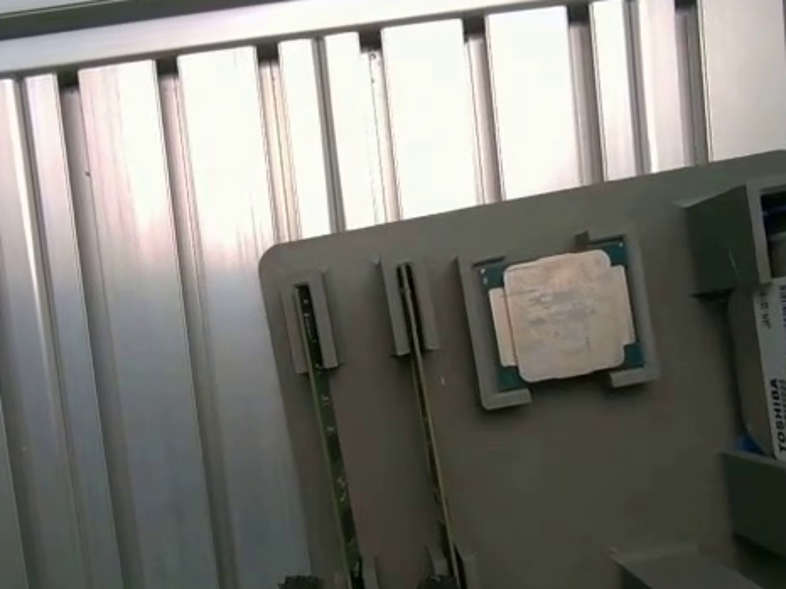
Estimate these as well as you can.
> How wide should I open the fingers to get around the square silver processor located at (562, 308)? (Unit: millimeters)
approx. 50 millimeters
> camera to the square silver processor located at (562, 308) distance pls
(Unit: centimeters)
approx. 23.8 centimeters
